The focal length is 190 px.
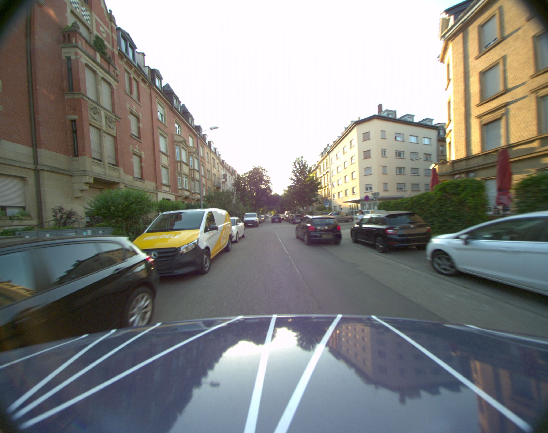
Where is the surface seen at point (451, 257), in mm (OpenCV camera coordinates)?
(3784, 828, 4130)

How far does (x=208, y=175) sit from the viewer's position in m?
37.7

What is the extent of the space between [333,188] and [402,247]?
41.8m

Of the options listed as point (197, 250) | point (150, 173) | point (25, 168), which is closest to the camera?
point (197, 250)

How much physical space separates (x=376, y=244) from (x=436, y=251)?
8.70ft

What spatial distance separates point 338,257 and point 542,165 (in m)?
13.9

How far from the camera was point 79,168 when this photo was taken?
36.0ft

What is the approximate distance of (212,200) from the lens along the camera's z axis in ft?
78.5

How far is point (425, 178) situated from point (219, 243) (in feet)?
136

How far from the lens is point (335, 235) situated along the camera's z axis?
8.18 meters

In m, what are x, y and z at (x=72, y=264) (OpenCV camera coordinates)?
(-2.19, 0.49, 2.07)

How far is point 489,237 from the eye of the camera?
3.55 m

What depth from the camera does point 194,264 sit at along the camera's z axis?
15.4ft

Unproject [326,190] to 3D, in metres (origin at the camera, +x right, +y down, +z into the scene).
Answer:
(13.90, -7.53, 51.67)

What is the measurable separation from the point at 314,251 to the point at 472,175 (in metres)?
15.4

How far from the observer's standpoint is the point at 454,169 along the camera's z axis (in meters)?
16.0

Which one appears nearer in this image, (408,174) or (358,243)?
(358,243)

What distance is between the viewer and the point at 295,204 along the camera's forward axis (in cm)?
4369

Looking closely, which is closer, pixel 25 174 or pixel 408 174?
pixel 25 174

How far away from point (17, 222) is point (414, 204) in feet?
65.3

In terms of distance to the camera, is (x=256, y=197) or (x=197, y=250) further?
(x=256, y=197)

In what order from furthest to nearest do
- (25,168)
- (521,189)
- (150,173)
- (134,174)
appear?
(150,173) > (134,174) > (25,168) > (521,189)

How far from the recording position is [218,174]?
45.0 meters
